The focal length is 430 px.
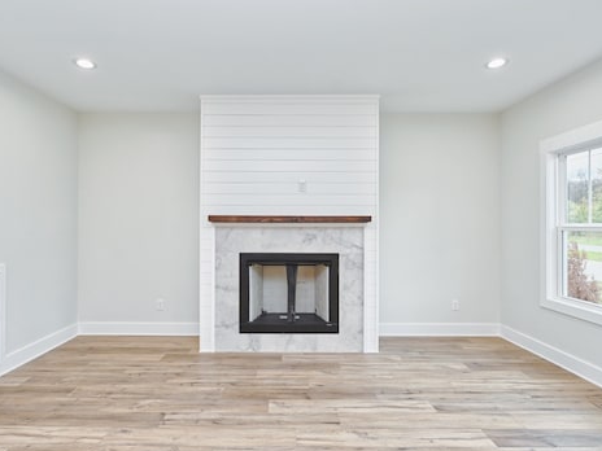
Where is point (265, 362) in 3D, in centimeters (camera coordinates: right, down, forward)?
(-32, 121, 381)

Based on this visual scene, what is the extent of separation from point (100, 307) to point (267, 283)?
189 cm

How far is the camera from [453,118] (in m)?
4.82

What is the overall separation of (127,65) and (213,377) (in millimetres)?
2516

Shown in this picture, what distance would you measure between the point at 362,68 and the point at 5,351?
3.65 m

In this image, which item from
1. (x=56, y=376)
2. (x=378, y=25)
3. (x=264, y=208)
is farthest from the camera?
(x=264, y=208)

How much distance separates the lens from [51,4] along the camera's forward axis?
2.37 m

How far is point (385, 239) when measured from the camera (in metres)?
4.81

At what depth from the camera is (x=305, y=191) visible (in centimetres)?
417

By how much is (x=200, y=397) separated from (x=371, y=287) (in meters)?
1.91

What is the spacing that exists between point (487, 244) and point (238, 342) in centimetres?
288

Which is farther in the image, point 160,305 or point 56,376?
point 160,305

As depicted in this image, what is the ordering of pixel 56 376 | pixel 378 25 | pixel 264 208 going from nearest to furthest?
pixel 378 25, pixel 56 376, pixel 264 208

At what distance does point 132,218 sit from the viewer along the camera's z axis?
471 centimetres

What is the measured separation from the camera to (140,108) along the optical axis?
452 centimetres

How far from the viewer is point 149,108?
4.52 meters

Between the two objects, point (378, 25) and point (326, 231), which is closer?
point (378, 25)

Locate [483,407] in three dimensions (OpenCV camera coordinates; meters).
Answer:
(1.19, 1.20, 2.90)

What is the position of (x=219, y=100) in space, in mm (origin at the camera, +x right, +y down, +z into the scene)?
(-777, -1191, 4099)

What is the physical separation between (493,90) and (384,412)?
2.96 meters

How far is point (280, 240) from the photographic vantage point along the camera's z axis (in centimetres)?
422

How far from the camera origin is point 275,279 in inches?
178
